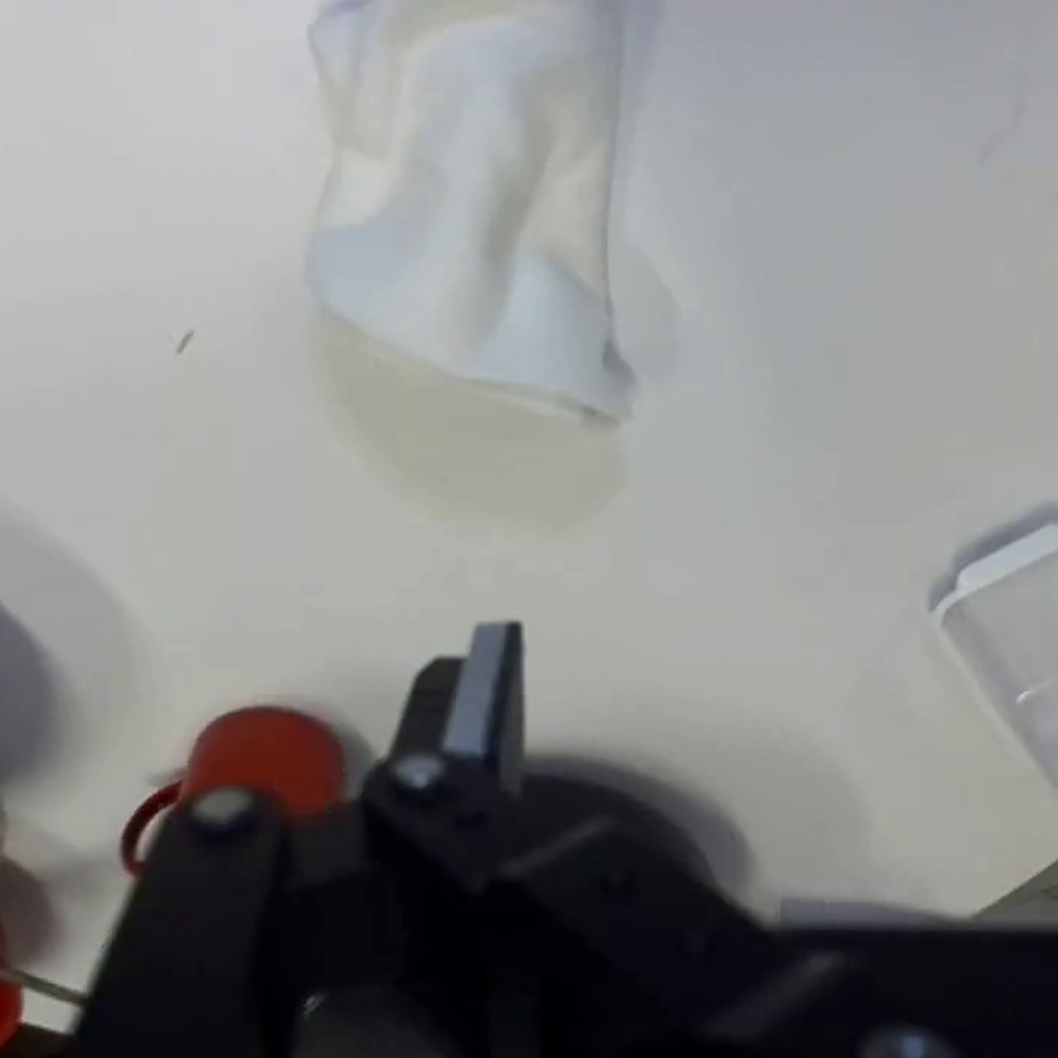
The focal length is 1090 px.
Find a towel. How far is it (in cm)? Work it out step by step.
Position in the image: (468, 84)
Edge pixels: (319, 210), (608, 210)
Span in pixels = 608 - 319 = 289 px
Actual span ≈ 10.8 cm
Depth = focal length · actual span / span in pixels = 1090 · 10.8 / 289 = 40.7 cm
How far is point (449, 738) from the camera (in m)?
0.12
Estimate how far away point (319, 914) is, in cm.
10.9
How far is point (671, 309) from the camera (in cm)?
45.4
